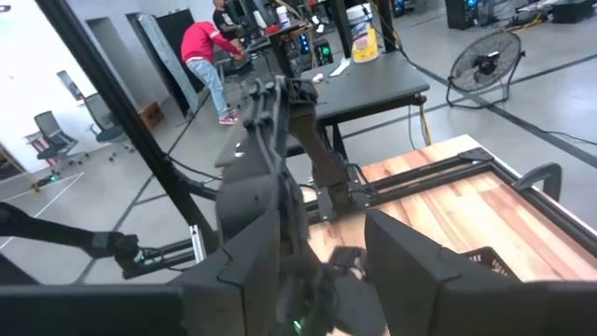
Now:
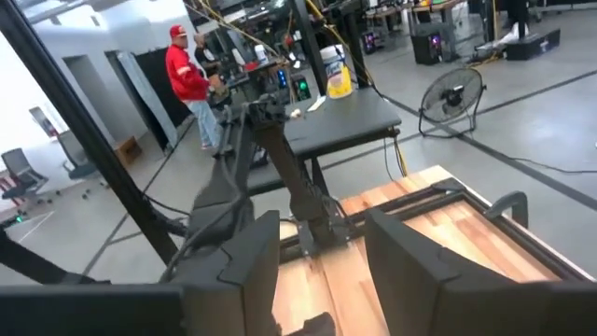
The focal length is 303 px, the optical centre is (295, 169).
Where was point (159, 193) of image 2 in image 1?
[181, 155]
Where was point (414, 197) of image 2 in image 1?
[438, 166]
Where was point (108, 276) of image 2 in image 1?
[136, 233]
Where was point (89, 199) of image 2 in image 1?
[115, 161]
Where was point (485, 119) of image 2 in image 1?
[520, 89]
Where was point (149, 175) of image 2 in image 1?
[172, 139]
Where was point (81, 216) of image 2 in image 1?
[109, 177]
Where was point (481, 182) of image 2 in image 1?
[509, 156]
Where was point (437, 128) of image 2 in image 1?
[465, 98]
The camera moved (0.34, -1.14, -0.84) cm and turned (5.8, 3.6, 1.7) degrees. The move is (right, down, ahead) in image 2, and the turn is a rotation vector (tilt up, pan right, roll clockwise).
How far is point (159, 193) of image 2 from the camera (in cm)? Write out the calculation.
In image 1: (181, 155)
Lens distortion: small
Corrected for the turn = (181, 155) rotated by (-5.8, -3.6, -1.7) degrees = (159, 190)
Parallax in y = 190 − 193 = -3 px, too small to triangulate
Estimated depth ≈ 373.1 cm
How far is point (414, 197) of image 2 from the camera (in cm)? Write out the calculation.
In image 1: (438, 166)
Lens distortion: small
Corrected for the turn = (438, 166) rotated by (-5.8, -3.6, -1.7) degrees = (416, 193)
Parallax in y = 193 − 197 = -4 px, too small to triangulate
Estimated depth ≈ 80.2 cm
